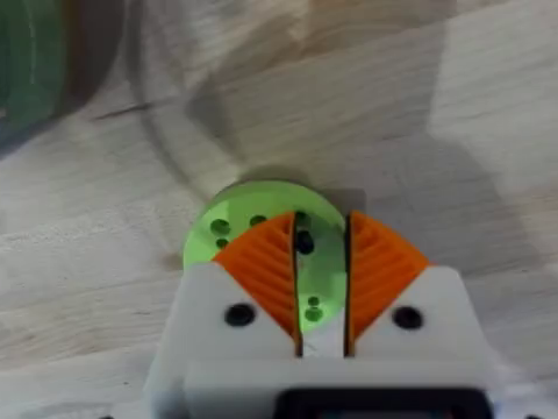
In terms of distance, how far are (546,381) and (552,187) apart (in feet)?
0.45

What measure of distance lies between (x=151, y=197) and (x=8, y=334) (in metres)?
0.14

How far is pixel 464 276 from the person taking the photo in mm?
230

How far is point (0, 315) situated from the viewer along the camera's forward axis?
274 mm

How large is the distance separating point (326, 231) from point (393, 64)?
83 millimetres

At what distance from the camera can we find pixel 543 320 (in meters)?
0.24

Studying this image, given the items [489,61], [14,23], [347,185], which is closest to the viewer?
[14,23]

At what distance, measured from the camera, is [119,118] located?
21.0 centimetres

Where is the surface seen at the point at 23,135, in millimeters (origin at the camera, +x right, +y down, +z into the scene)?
(-96, -28, 169)

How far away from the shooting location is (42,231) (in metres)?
0.24

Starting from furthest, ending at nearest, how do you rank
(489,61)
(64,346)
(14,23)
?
(64,346)
(489,61)
(14,23)

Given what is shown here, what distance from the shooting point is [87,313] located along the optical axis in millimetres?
268

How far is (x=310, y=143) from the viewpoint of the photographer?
206mm

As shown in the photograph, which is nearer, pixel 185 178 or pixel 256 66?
pixel 256 66

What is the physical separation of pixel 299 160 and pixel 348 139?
2.6cm

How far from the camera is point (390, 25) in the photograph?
0.18 metres

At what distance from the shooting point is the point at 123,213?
0.23 m

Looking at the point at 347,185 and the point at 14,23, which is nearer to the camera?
the point at 14,23

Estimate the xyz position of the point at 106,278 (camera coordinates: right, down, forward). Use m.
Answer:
(-0.099, 0.040, 0.254)

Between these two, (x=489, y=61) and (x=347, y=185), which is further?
(x=347, y=185)

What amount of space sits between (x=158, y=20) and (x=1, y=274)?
6.91 inches

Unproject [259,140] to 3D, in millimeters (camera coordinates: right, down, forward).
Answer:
(-9, -34, 208)
